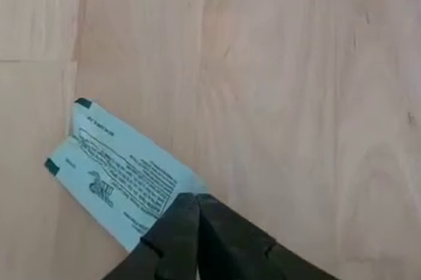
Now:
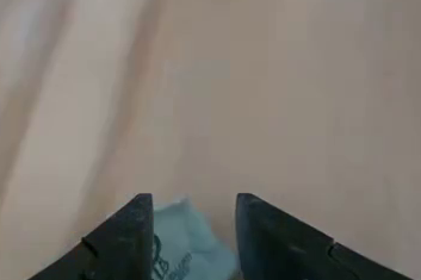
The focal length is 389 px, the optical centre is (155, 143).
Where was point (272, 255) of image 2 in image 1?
on the gripper
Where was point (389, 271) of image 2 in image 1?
on the gripper
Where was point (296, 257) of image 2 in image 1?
on the gripper
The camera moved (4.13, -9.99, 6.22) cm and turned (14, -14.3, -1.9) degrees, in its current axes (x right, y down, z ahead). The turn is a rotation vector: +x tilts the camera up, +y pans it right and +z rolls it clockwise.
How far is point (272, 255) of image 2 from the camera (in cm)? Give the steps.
In image 1: it moves with the camera, so can't triangulate
Estimated depth ≈ 8.0 cm
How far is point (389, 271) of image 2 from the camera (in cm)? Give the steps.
In image 1: it moves with the camera, so can't triangulate
Estimated depth ≈ 6.3 cm
